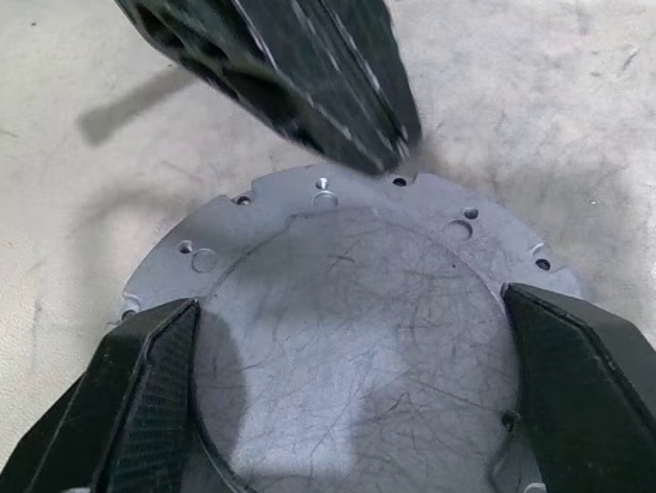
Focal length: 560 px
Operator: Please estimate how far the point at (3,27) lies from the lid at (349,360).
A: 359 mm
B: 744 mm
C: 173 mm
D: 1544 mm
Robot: C
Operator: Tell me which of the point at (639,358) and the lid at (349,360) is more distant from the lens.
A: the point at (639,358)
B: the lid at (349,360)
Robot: B
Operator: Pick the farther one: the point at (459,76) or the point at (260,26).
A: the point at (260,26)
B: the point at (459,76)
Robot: B
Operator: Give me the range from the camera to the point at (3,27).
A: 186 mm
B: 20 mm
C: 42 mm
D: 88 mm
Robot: A
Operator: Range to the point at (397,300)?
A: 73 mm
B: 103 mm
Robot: B
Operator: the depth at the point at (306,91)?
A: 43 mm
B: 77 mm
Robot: B
